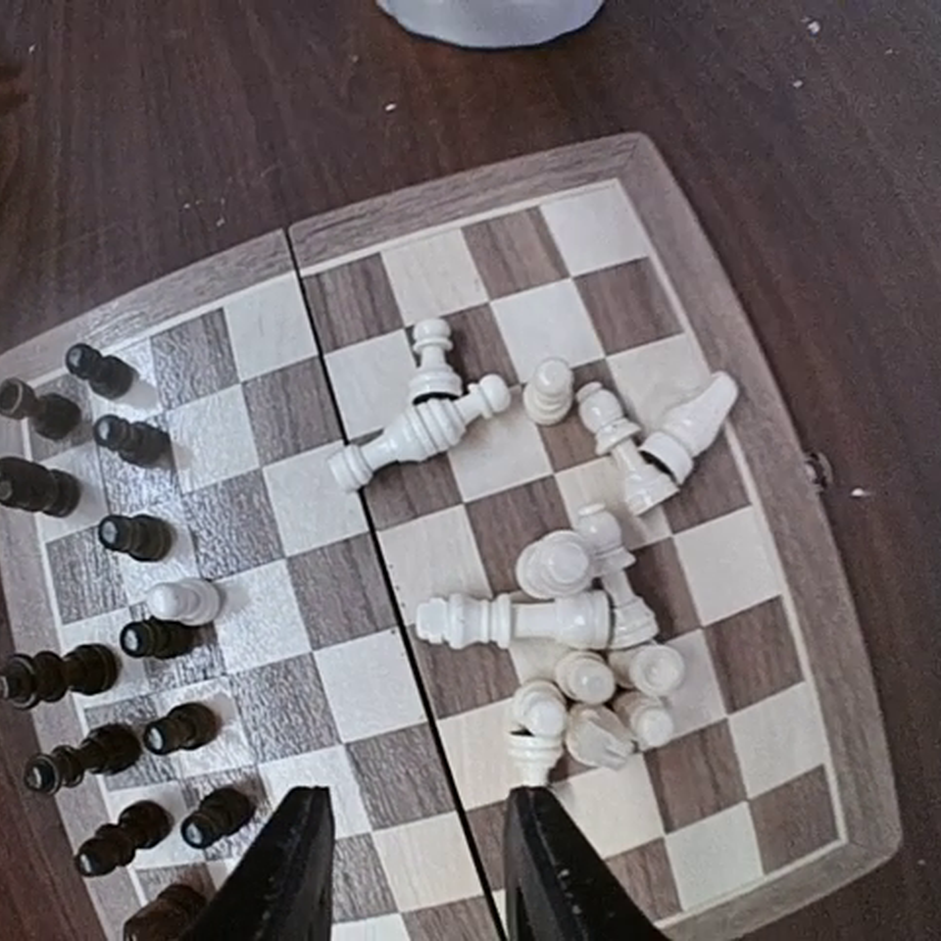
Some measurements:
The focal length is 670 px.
To be level with the board at <269, 351>, the gripper must still advance 15.4 cm.
In its own frame, the gripper should go toward the board at <269, 351> by 4.9 cm to the left and 3.4 cm up.
To point right at the dark pawn at <144, 828>, I need to shift 8.7 cm to the left and 9.4 cm down.
